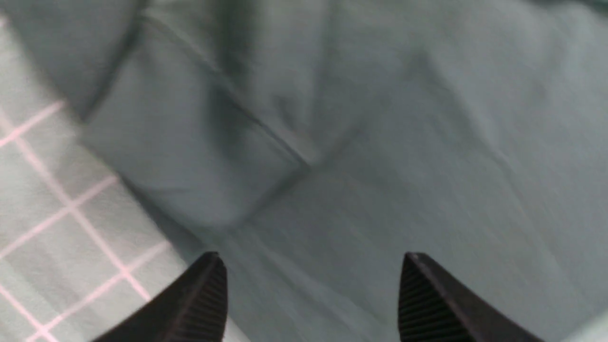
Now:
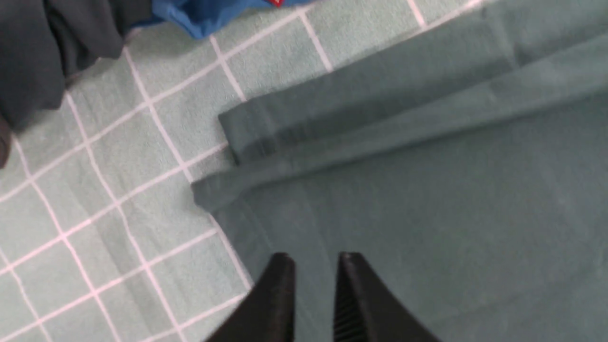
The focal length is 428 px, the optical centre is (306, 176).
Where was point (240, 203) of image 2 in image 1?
out of view
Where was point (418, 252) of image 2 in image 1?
out of view
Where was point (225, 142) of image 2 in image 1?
out of view
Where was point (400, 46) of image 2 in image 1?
out of view
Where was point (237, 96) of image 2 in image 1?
out of view
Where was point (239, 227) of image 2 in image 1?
out of view
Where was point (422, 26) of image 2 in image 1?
out of view
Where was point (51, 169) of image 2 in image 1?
out of view
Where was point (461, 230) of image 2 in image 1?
out of view
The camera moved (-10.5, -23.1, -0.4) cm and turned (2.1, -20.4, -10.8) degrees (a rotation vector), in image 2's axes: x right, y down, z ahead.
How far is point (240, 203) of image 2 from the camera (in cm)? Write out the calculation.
Same point in image 1: out of view, so can't triangulate
Depth ≈ 22.8 cm
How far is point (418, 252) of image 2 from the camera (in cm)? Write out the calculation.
Same point in image 1: out of view, so can't triangulate
Depth ≈ 20.6 cm
